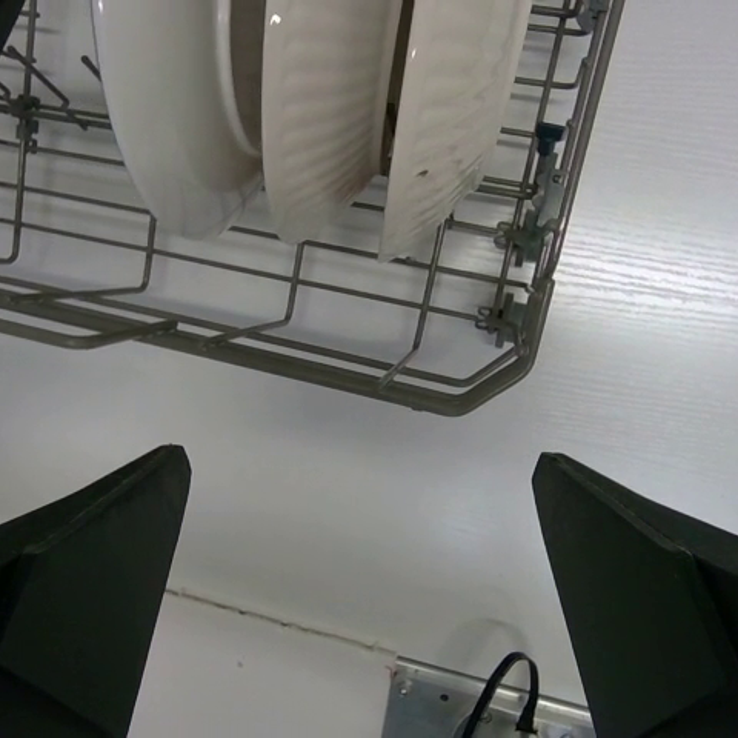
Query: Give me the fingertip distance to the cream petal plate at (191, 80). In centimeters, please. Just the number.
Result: 15.2
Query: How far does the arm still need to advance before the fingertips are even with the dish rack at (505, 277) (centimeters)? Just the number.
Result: 21.8
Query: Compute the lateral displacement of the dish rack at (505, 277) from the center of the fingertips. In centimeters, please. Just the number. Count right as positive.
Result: 9.2
